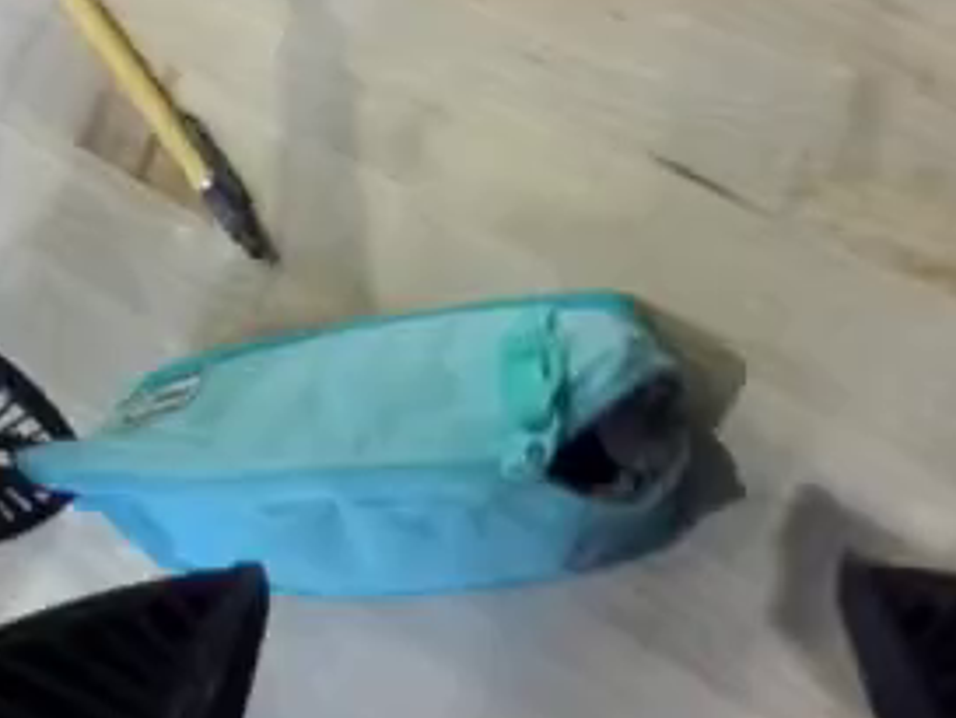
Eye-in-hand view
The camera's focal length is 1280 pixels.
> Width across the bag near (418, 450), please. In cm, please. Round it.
8 centimetres
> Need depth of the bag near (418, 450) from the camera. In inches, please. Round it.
13 inches
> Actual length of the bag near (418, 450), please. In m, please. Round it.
0.19 metres
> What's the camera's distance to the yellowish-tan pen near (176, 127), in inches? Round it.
19 inches
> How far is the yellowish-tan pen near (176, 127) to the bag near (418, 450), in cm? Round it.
21 centimetres
